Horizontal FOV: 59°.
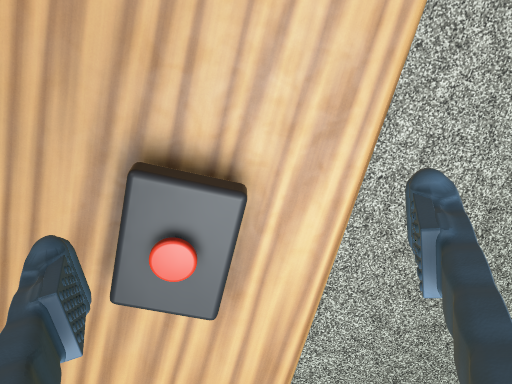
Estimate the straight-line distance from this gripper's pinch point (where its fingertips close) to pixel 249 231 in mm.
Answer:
345

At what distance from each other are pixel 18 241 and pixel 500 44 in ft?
3.872

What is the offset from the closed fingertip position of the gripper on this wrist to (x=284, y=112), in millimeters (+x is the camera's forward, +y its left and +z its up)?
(292, -35, 100)

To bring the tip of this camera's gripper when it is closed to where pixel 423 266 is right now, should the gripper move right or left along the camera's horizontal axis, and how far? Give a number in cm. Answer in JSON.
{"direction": "right", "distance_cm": 5.7}

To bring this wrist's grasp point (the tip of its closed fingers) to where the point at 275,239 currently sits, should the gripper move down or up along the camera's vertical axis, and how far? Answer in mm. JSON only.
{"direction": "down", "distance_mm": 37}

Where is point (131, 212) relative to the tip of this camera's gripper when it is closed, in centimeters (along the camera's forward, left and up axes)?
(26.9, 11.8, -0.2)

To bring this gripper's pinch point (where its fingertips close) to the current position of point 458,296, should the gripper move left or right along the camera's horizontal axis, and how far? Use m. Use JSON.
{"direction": "right", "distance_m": 0.054}

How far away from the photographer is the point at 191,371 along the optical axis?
59.6cm

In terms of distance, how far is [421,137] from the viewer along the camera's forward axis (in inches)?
48.76

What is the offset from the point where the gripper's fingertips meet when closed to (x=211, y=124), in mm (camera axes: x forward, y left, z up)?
(294, 41, 88)

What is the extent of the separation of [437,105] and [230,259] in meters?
0.943

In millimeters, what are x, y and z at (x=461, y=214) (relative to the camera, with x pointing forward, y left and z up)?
(141, -64, -7)

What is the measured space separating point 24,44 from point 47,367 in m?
0.397

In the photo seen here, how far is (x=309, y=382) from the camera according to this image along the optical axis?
1565 millimetres

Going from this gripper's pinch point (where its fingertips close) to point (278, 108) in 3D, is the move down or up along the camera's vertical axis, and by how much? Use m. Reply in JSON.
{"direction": "up", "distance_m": 0.104}

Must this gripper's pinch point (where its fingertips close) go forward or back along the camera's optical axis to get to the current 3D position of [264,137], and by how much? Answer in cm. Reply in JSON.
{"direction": "forward", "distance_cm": 30.1}

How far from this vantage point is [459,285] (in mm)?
112

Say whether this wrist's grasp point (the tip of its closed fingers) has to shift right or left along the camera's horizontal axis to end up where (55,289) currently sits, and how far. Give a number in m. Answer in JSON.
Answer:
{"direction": "left", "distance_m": 0.057}

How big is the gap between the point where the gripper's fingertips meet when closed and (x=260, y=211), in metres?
0.334

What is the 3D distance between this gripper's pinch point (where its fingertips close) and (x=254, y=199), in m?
0.328
